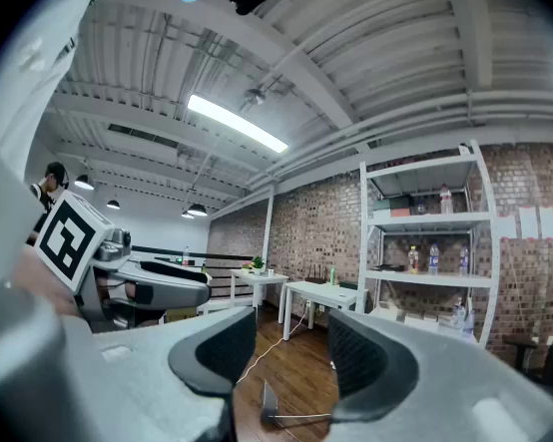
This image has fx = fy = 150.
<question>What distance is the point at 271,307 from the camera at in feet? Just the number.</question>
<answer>8.4</answer>
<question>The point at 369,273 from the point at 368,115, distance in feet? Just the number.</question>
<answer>6.7</answer>
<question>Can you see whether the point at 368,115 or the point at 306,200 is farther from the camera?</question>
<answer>point at 306,200</answer>
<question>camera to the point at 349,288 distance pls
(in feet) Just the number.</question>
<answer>4.8</answer>
